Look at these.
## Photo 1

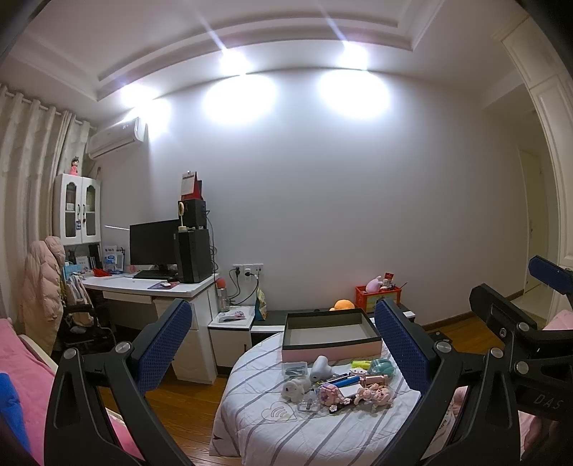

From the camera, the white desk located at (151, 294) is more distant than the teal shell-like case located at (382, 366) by 0.81 m.
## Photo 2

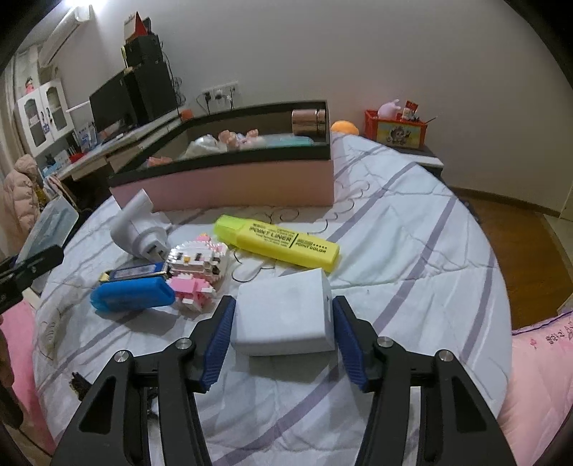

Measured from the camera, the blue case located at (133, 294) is 0.12 m away.
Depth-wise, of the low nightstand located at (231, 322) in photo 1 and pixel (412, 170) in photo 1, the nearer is the low nightstand located at (231, 322) in photo 1.
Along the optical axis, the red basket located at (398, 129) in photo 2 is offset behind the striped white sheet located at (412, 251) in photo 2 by 0.76 m.
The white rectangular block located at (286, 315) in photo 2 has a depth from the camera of 0.10 m.
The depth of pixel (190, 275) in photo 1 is 1.40 m.
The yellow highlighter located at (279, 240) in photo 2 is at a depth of 0.15 m.
